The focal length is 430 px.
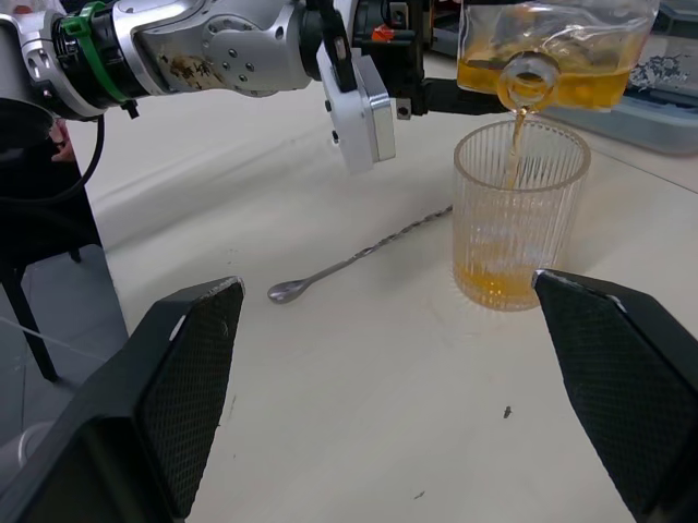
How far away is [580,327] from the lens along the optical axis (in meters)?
0.09

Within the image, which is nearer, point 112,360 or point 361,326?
point 112,360

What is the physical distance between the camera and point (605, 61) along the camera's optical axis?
7.83 inches

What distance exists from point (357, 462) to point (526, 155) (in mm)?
194

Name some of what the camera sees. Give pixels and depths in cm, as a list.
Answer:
- tilted square bottle (556, 49): 20.1 cm

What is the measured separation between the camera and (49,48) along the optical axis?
0.817ft

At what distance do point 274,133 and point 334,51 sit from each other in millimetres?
283

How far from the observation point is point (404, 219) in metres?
0.34

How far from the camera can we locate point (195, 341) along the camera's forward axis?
73 mm

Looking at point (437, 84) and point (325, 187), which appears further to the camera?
point (325, 187)

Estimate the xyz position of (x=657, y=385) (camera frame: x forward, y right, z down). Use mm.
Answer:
(64, 47, 19)

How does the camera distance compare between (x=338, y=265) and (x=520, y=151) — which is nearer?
(x=520, y=151)

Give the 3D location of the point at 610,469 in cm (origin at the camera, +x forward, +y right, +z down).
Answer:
(7.7, 4.7, 3.8)

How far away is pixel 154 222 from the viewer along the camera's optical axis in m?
0.38

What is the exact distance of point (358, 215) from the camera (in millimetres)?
347

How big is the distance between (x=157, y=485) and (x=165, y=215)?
0.35 m

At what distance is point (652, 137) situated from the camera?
1.105ft

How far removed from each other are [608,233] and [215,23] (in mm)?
286
